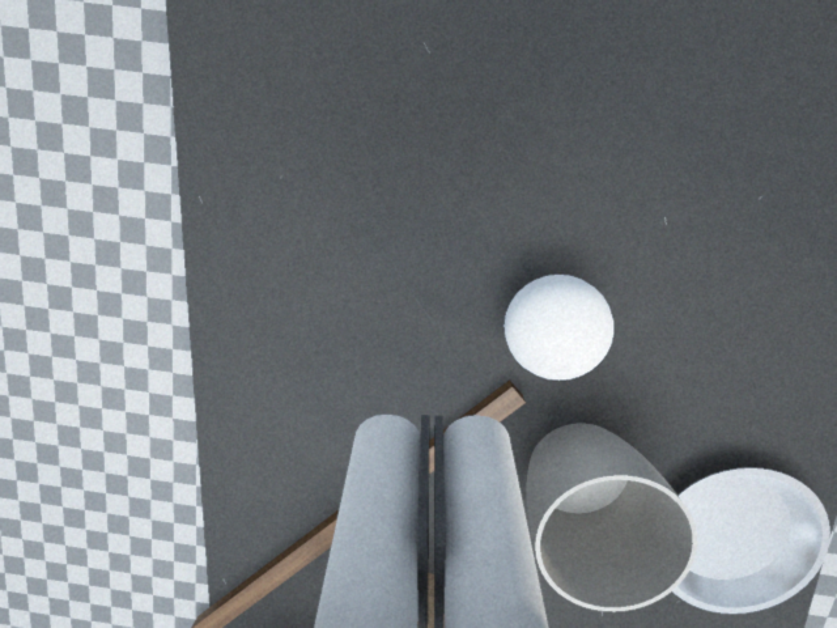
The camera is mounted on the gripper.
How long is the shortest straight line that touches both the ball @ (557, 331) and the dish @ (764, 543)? 0.08 metres
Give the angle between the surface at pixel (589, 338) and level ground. 21 deg
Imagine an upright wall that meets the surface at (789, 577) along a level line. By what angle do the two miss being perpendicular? 55 deg
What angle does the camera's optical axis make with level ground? 76 deg
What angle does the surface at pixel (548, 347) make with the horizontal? 22 deg
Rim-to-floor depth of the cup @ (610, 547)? 0.05 metres
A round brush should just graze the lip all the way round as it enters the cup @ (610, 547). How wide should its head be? 0.06 metres
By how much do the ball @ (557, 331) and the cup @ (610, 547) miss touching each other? 0.03 metres
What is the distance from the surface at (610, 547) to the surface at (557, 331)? 0.11 metres
